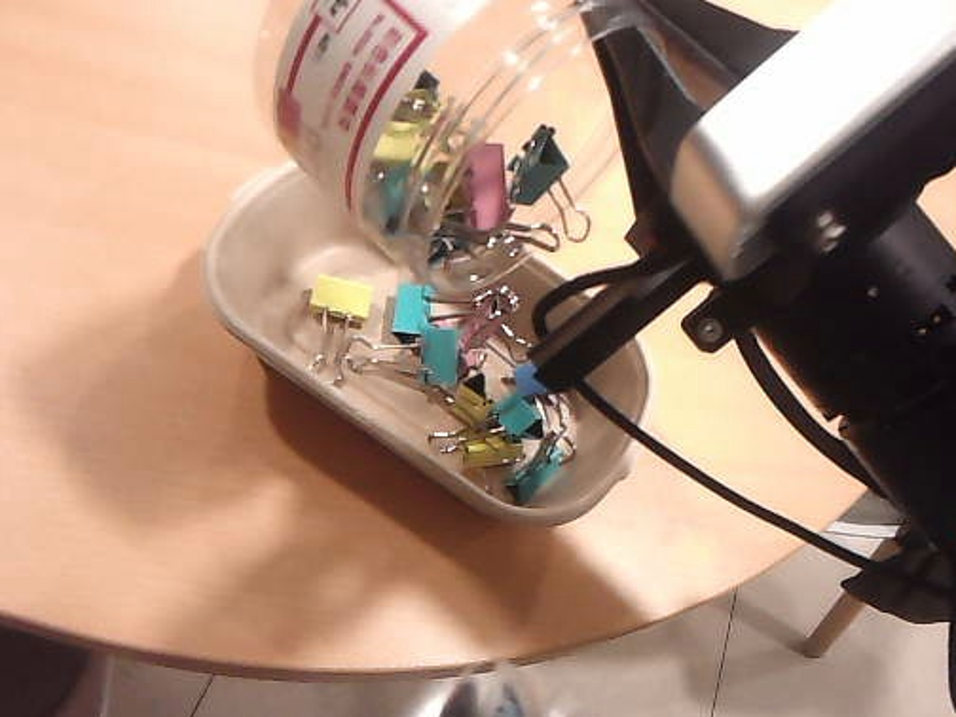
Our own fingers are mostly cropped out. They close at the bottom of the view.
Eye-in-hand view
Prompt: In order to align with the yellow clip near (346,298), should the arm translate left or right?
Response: Left.

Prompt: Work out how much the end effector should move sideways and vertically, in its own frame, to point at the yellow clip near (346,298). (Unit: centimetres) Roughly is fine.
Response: Left 9 cm / down 8 cm.

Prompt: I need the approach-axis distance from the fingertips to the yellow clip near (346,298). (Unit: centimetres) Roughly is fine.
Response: 28 cm.

